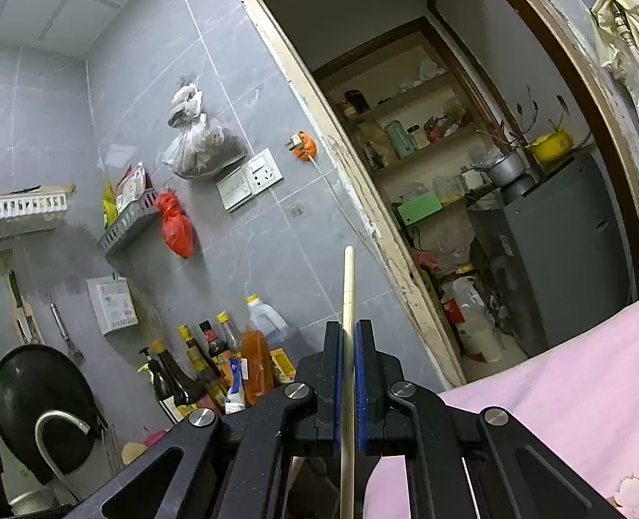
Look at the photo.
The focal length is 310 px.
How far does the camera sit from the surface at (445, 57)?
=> 4.9 feet from the camera.
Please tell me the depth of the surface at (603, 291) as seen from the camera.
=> I'd estimate 2.6 feet.
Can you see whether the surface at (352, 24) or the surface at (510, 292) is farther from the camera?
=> The surface at (352, 24) is the more distant one.
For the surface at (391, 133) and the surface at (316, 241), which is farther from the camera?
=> That's the surface at (391, 133).
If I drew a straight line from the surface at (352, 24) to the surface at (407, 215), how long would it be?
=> It comes to 4.5 feet.
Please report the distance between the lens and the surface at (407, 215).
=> Close to 5.6 feet.
